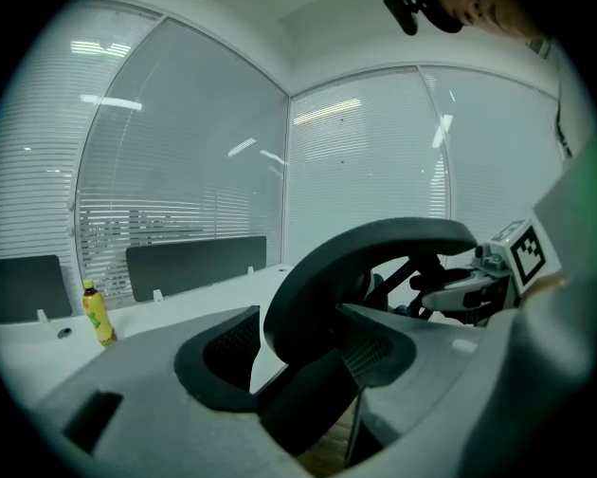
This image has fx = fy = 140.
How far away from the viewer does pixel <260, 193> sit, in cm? Roughly 96 centimetres.
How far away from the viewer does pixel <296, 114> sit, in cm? Roughly 106 centimetres.
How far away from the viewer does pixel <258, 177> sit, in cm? Roughly 93 centimetres.
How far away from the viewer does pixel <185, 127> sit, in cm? Roughly 48 centimetres.
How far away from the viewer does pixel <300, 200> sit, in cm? Roughly 109 centimetres.
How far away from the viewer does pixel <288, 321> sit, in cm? Roughly 8 centimetres.
